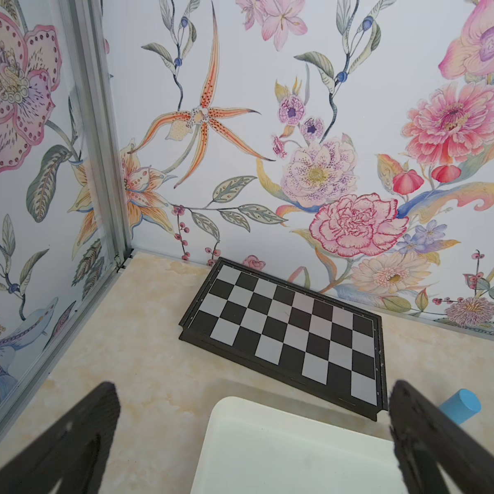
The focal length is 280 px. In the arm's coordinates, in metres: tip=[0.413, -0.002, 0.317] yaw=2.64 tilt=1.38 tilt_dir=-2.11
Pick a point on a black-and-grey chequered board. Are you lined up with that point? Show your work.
Black-and-grey chequered board: at (309, 340)
Going straight down, the gripper lands: below the picture
Offset right in the picture ≈ 0.134 m
Offset up in the picture ≈ 0.209 m
Picture right, in the arm's axes = (cos(yaw), sin(yaw)) = (cos(2.64), sin(2.64)) = (-0.877, 0.481)
Picture up, in the arm's axes = (-sin(yaw), cos(yaw)) = (-0.481, -0.877)
Move = offset right × picture right + offset up × picture up = 0.134 × (-0.877, 0.481) + 0.209 × (-0.481, -0.877) = (-0.218, -0.119) m
New position = tip + move = (0.413, -0.002) + (-0.218, -0.119) = (0.195, -0.121) m
Distance to move = √((-0.218)² + (-0.119)²) = 0.248 m
Lined up (within 0.02 m)? 0.248 ≥ 0.02, so no
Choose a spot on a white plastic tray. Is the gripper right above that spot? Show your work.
White plastic tray: at (268, 450)
Going straight down, the gripper lands: below the picture
Offset right in the picture ≈ 0.069 m
Offset up in the picture ≈ 0.079 m
Picture right, in the arm's axes = (cos(yaw), sin(yaw)) = (cos(2.64), sin(2.64)) = (-0.877, 0.481)
Picture up, in the arm's axes = (-sin(yaw), cos(yaw)) = (-0.481, -0.877)
Move = offset right × picture right + offset up × picture up = 0.069 × (-0.877, 0.481) + 0.079 × (-0.481, -0.877) = (-0.099, -0.036) m
New position = tip + move = (0.413, -0.002) + (-0.099, -0.036) = (0.314, -0.038) m
Distance to move = √((-0.099)² + (-0.036)²) = 0.105 m
Lined up (within 0.02 m)? 0.105 ≥ 0.02, so no
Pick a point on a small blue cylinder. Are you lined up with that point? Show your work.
Small blue cylinder: at (460, 407)
Going straight down, the gripper lands: below the picture
Offset right in the picture ≈ 0.336 m
Offset up in the picture ≈ 0.126 m
Picture right, in the arm's axes = (cos(yaw), sin(yaw)) = (cos(2.64), sin(2.64)) = (-0.877, 0.481)
Picture up, in the arm's axes = (-sin(yaw), cos(yaw)) = (-0.481, -0.877)
Move = offset right × picture right + offset up × picture up = 0.336 × (-0.877, 0.481) + 0.126 × (-0.481, -0.877) = (-0.355, 0.051) m
New position = tip + move = (0.413, -0.002) + (-0.355, 0.051) = (0.058, 0.049) m
Distance to move = √((-0.355)² + 0.051²) = 0.359 m
Lined up (within 0.02 m)? 0.359 ≥ 0.02, so no
